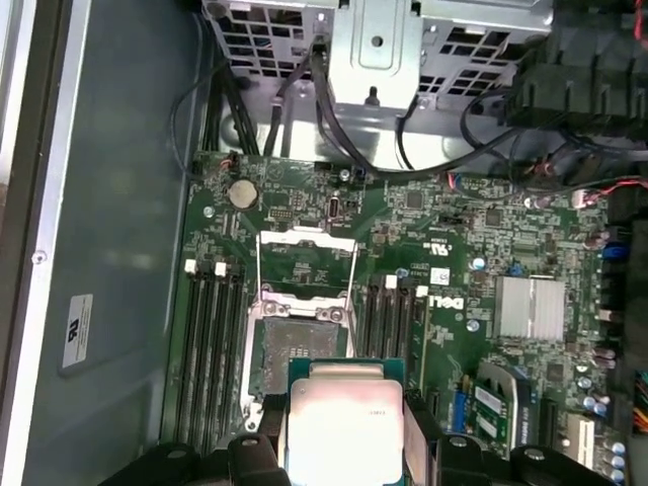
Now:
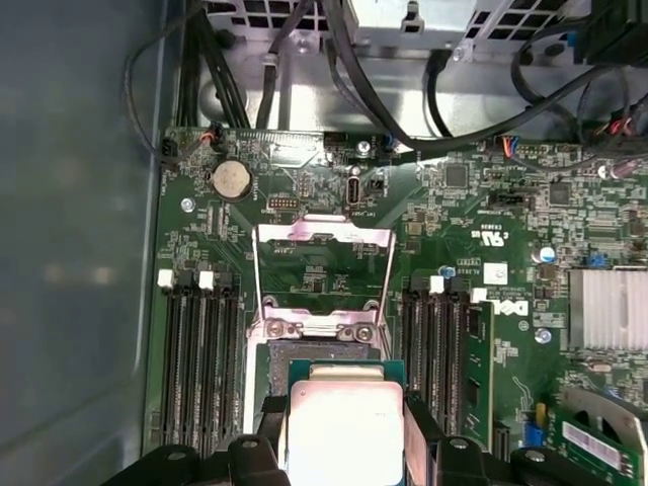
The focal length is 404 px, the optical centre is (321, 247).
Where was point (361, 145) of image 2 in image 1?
[343, 172]
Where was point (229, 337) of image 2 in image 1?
[235, 313]
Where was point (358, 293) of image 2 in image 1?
[334, 285]
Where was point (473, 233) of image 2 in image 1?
[424, 244]
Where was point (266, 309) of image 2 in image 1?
[264, 293]
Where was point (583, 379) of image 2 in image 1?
[502, 359]
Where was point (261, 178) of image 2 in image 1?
[265, 194]
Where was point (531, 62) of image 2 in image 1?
[482, 112]
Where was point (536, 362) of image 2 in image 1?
[466, 345]
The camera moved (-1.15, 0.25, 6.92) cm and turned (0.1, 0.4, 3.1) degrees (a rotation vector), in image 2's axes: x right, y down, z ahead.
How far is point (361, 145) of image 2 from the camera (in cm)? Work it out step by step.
In image 1: (343, 172)
Lens distortion: small
Without the rotation = (343, 172) rotated by (-0.1, -0.4, -3.1) degrees = (336, 172)
Shift in y = 172 - 145 = 27 px
Pixels from centre = 172 - 247 = -75 px
Depth = (focal length * move down - pixels from centre * move ahead) / shift = (404 * 0.25 - (-75) * 6.92) / 27 = (101 - (-519)) / 27 = 620 / 27 = 23.0 cm
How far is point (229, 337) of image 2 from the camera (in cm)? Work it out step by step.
In image 1: (235, 313)
Lens distortion: small
Without the rotation = (235, 313) rotated by (-0.1, -0.4, -3.1) degrees = (236, 318)
Shift in y = 318 - 337 = -19 px
Pixels from centre = 318 - 247 = 71 px
Depth = (focal length * move down - pixels from centre * move ahead) / shift = (404 * 0.25 - 71 * 6.92) / (-19) = (101 - 491.32) / (-19) = -390.32 / (-19) = 20.5 cm
